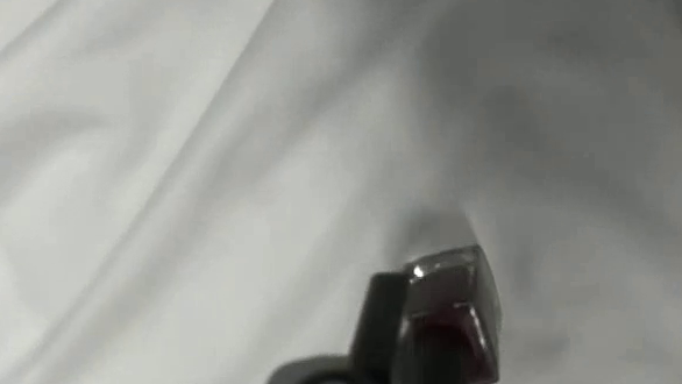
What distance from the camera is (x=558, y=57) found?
0.24 metres

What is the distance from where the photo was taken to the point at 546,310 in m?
0.27

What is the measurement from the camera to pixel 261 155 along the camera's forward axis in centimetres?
26.9

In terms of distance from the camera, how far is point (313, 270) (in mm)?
279

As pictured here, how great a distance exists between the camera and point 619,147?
0.25 metres

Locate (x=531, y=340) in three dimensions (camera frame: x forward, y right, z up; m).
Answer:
(0.271, 0.062, -0.048)

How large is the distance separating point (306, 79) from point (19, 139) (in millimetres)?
92

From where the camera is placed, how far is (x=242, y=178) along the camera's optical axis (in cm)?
27.3

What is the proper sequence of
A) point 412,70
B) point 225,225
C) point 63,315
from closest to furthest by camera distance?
point 412,70 → point 225,225 → point 63,315

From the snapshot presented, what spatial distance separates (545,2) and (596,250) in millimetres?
78

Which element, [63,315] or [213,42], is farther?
[63,315]

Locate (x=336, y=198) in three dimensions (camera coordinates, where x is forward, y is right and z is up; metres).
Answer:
(0.269, -0.001, -0.002)

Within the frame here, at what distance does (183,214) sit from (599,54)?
13.8 centimetres

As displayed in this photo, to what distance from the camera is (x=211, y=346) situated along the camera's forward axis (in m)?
0.29

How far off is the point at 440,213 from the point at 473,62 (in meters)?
0.05

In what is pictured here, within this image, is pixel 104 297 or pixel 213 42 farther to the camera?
pixel 104 297

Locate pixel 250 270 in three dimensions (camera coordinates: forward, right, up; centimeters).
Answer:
(28.3, -2.8, -2.5)

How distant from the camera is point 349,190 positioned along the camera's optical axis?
268 millimetres

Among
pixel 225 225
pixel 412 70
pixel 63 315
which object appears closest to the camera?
pixel 412 70

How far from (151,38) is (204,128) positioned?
0.03 meters

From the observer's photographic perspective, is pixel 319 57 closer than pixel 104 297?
Yes

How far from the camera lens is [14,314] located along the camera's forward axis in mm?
304

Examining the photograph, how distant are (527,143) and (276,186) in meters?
0.08
